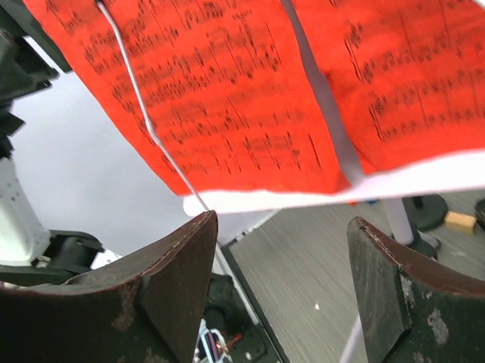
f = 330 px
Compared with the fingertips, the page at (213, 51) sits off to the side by 4.4 cm left.
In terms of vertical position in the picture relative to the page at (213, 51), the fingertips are further down.
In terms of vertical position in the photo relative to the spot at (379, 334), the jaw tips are further up.
